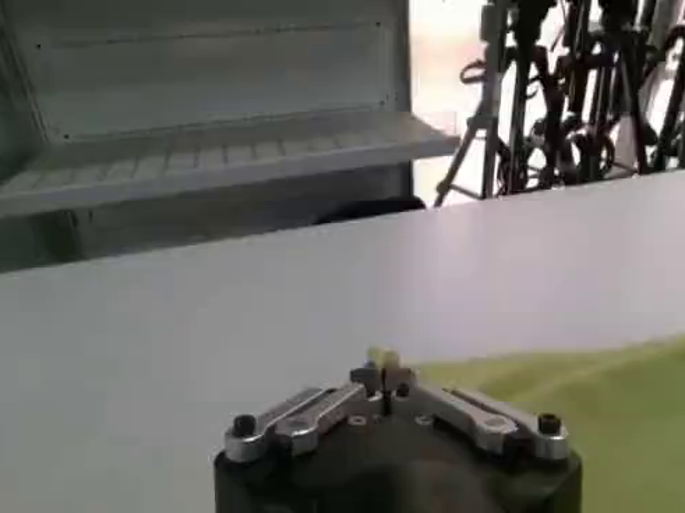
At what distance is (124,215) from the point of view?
1.17m

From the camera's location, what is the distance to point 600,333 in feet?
0.94

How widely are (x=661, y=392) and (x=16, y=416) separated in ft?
1.16

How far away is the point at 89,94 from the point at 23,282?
2.760ft

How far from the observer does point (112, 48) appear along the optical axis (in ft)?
3.43

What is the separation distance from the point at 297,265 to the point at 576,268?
0.740 ft

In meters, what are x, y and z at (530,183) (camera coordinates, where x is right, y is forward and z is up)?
(0.483, 1.167, 0.187)

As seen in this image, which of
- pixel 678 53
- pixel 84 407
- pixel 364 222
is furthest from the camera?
pixel 678 53

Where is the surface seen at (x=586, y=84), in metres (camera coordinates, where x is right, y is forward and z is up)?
(0.597, 1.108, 0.421)

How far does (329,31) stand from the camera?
114.1cm

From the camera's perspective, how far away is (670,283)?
33.2 centimetres

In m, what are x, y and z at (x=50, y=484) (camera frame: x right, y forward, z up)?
(-0.138, 0.219, -0.108)

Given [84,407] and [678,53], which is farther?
[678,53]

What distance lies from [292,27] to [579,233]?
37.25 inches

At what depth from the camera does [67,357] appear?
11.90 inches

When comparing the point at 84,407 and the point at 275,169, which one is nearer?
the point at 84,407

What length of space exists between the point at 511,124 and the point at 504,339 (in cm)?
96.9

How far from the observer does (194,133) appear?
110.2 centimetres

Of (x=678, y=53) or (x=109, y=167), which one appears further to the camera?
(x=678, y=53)

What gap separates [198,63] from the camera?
1.10m

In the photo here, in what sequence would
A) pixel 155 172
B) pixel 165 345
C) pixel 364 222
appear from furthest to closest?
pixel 155 172 → pixel 364 222 → pixel 165 345

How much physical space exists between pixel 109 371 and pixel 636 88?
1.43 metres

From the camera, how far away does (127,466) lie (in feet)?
0.74
